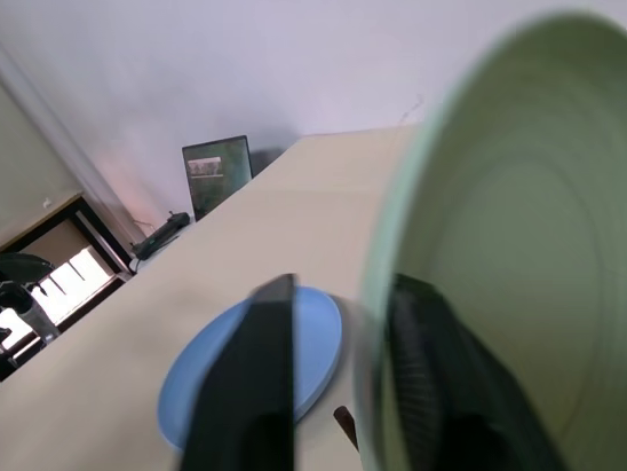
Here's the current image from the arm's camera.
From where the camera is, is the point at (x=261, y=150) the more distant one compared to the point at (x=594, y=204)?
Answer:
yes
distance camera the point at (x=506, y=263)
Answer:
0.144 m
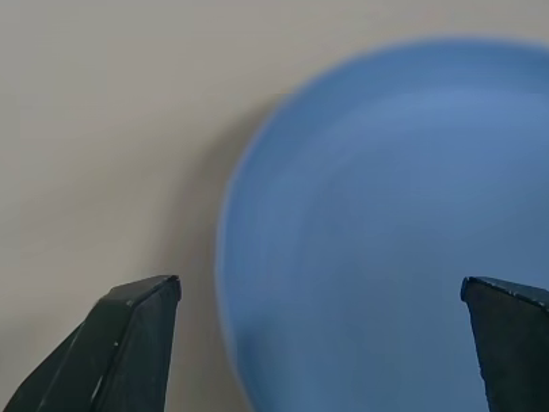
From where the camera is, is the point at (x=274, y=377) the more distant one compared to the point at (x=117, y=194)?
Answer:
no
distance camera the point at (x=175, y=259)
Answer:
0.159 m
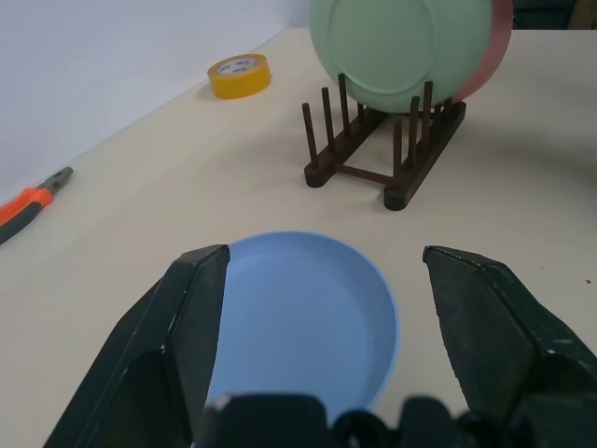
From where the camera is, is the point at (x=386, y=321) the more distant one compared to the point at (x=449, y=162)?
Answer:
no
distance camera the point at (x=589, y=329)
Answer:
0.243 m
